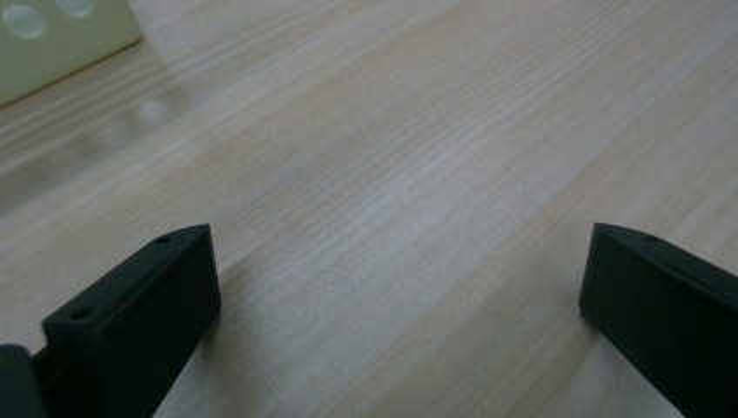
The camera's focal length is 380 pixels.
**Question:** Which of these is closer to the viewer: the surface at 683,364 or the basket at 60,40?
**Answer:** The surface at 683,364

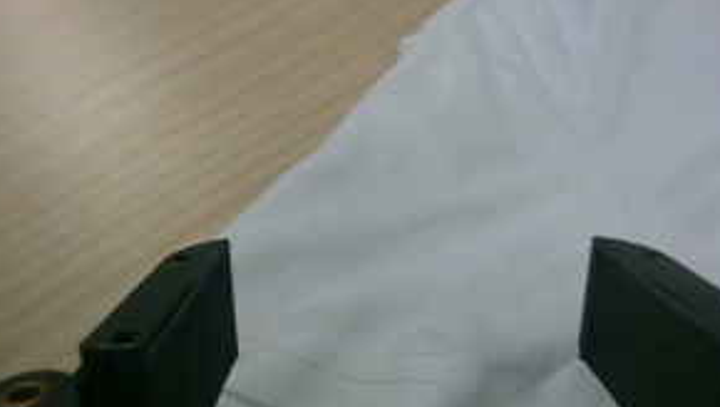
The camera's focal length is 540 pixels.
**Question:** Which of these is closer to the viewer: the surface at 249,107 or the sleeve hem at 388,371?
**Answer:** The sleeve hem at 388,371

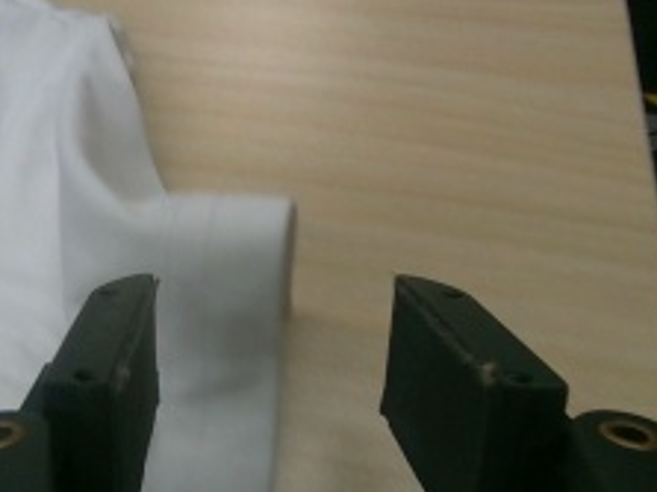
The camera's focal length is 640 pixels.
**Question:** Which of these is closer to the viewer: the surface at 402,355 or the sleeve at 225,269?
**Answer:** The surface at 402,355

